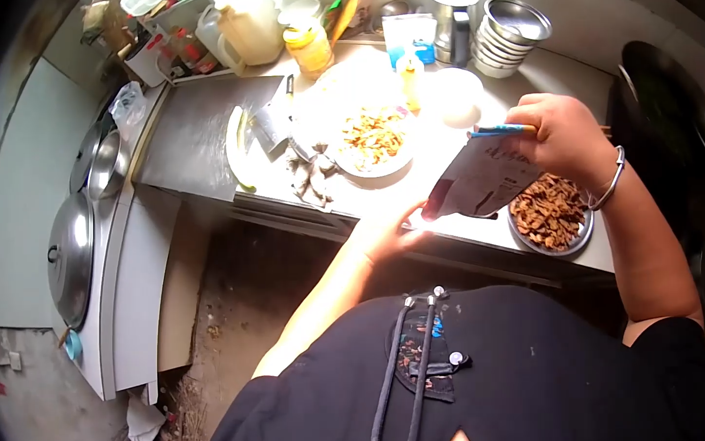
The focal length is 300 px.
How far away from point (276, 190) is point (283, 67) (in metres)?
0.407

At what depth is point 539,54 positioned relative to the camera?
684 millimetres

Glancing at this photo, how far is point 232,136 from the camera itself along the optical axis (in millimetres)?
786

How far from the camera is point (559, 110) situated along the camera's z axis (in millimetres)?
205

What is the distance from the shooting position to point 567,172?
218 mm

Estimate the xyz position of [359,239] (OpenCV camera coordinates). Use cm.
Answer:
(1.0, 2.7, 44.1)

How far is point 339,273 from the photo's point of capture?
1.306 feet

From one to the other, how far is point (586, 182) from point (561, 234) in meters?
0.377

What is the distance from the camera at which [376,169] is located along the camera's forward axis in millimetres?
638

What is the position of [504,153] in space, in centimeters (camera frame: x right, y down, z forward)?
(16.7, -7.9, 30.1)

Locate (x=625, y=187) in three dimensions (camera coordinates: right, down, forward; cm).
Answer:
(23.6, -3.7, 18.2)

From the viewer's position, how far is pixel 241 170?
2.476 ft

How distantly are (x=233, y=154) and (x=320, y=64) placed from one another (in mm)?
331

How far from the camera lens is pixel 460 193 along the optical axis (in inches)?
14.59

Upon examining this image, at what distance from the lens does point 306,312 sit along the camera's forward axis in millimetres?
368

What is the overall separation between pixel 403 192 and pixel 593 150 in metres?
0.461
